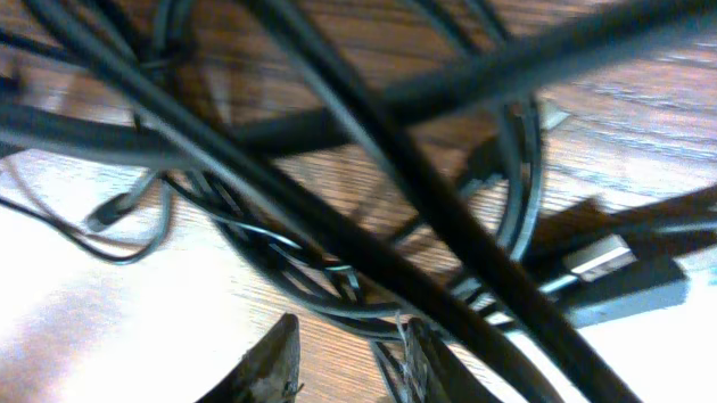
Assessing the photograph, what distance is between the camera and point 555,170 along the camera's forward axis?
94 millimetres

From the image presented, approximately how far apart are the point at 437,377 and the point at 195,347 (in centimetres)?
15.0

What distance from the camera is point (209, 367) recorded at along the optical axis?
17.8 centimetres

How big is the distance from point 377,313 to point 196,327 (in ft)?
0.309

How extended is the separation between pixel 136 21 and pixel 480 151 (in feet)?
0.360

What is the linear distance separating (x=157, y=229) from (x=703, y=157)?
6.82 inches

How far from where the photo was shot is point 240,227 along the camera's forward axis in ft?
0.416

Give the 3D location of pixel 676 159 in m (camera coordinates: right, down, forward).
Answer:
(0.074, -0.010, 0.085)

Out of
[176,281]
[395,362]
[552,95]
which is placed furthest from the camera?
[176,281]

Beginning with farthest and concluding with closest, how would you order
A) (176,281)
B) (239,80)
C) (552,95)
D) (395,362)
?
(176,281), (395,362), (239,80), (552,95)

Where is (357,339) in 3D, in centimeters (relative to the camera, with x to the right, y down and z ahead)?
(0.0, 5.2, 14.0)

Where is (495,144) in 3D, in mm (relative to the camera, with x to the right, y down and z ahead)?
(35, -15, 96)

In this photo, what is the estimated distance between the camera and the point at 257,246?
130mm

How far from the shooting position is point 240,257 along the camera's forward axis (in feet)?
0.432

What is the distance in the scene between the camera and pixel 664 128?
83 mm

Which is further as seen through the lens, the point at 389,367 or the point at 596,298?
the point at 389,367

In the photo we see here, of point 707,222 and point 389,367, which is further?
point 389,367

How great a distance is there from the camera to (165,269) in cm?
15.7

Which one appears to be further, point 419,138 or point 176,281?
point 176,281

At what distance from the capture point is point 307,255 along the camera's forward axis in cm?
12.6

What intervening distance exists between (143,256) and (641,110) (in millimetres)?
177

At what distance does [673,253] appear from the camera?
3.69 inches

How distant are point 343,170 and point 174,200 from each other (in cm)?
7.1
